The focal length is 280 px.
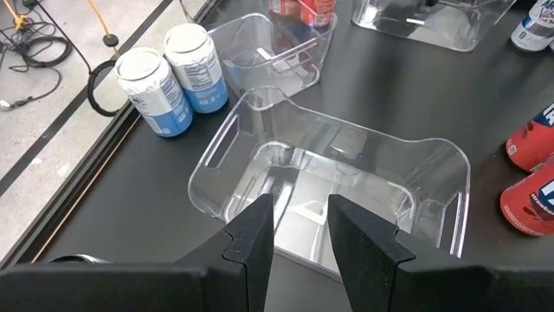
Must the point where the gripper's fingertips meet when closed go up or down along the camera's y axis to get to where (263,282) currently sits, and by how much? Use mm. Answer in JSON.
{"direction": "down", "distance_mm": 18}

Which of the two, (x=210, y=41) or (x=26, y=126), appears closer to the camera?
(x=210, y=41)

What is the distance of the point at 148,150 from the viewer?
427 millimetres

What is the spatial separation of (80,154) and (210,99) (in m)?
1.336

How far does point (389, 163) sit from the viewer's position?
363 millimetres

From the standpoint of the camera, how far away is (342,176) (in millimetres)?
393

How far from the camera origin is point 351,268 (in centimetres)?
8.1

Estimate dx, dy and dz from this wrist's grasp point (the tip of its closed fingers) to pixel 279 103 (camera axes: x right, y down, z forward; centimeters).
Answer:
(-1.0, -8.7, 23.6)

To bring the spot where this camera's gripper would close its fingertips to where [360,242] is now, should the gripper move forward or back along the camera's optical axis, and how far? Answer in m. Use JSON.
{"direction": "back", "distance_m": 0.035}

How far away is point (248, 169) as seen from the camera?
1.318ft

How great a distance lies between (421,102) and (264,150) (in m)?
0.267

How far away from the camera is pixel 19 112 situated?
1568mm

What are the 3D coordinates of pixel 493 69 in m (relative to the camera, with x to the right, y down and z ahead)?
(0.370, -0.154, 0.478)

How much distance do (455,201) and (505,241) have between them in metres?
0.140

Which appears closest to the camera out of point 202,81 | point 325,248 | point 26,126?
point 325,248

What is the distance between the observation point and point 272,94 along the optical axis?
1.103 ft

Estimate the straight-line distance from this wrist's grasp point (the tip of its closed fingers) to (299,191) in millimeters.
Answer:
277

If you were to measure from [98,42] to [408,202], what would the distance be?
214.6cm

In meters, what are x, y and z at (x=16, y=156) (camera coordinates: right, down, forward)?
(-1.350, -0.013, 1.428)

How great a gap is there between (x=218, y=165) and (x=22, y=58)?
7.344 ft

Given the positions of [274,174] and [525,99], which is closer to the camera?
[274,174]

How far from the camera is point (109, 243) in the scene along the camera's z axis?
0.361 meters

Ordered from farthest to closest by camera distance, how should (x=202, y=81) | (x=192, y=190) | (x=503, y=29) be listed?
1. (x=503, y=29)
2. (x=202, y=81)
3. (x=192, y=190)

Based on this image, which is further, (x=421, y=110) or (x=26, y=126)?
(x=26, y=126)

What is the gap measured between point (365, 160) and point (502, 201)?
179mm

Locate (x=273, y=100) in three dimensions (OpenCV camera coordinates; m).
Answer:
(-0.008, -0.071, 0.343)

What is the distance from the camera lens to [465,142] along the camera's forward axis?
1.352 ft
